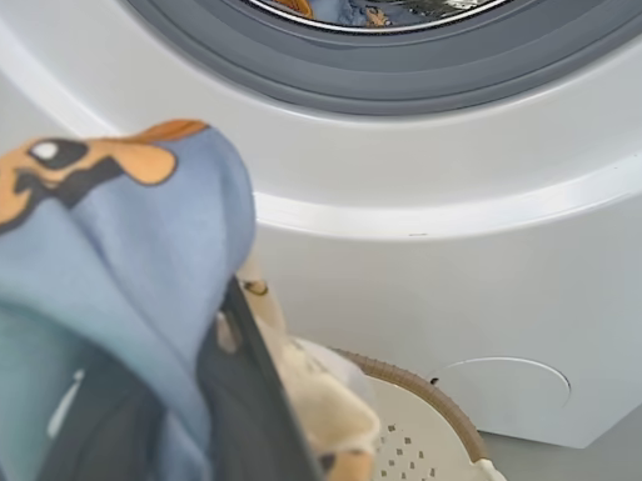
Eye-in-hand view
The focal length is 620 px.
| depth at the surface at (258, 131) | 0.37 metres. |
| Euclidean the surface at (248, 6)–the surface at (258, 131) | 0.08 metres. |
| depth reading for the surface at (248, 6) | 0.36 metres. |
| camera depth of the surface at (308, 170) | 0.39 metres. |
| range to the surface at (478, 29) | 0.36 metres. |
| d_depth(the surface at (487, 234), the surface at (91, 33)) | 0.08 metres. |
